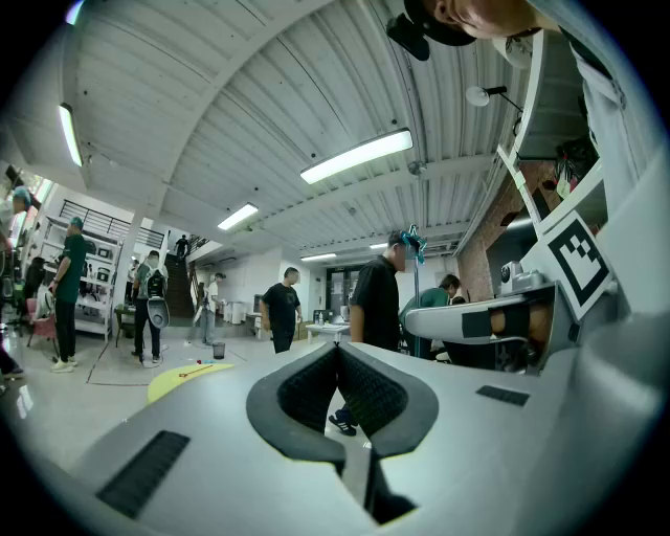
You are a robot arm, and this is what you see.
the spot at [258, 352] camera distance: 10.3ft.
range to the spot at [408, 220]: 11.2ft.
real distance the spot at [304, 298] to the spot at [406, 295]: 11.8ft.
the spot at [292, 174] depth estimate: 7.1ft.
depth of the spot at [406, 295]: 16.8ft.
